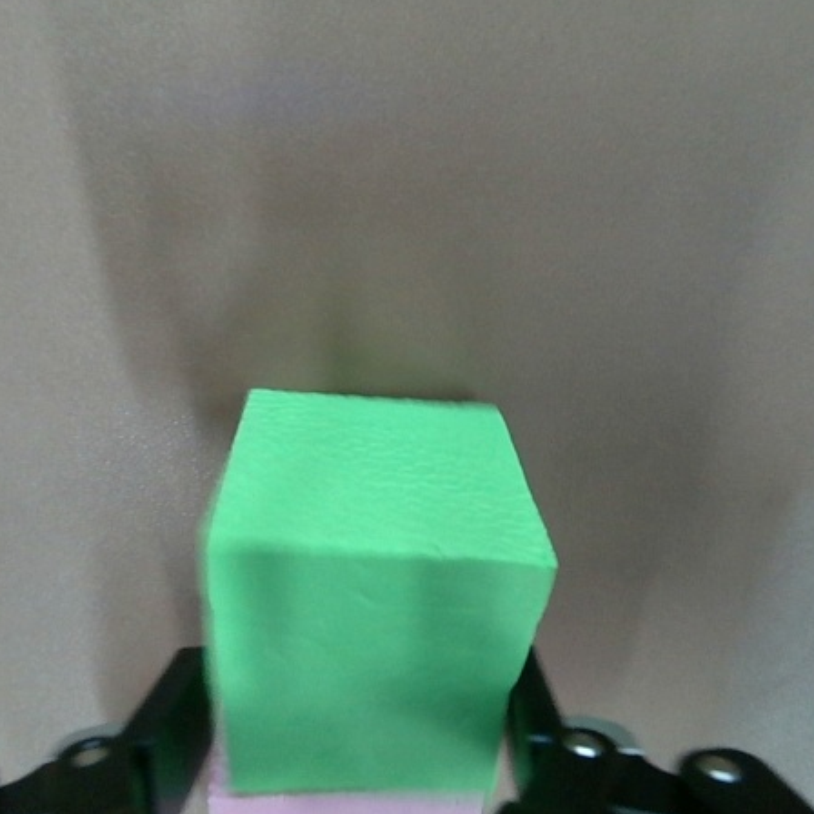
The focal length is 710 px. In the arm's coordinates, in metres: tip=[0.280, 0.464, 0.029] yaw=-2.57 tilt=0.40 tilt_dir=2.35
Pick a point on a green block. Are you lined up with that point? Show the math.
Green block: pixel (360, 595)
Where the gripper would land: (356, 673)
Gap right in the image ≈ 0.002 m
Gap up in the image ≈ 0.049 m
Image right, in the arm's axes = (cos(yaw), sin(yaw)) = (cos(-2.57), sin(-2.57)) = (-0.841, -0.541)
Image up, in the arm's axes = (-sin(yaw), cos(yaw)) = (0.541, -0.841)
Move = gap right × image right + gap up × image up = 0.002 × (-0.841, -0.541) + 0.049 × (0.541, -0.841) = (0.025, -0.042) m
Target = tip + move = (0.280, 0.464) + (0.025, -0.042) = (0.305, 0.422) m
Length of the move = √(0.025² + (-0.042)²) = 0.049 m
Lined up (within 0.02 m)? 0.049 ≥ 0.02, so no
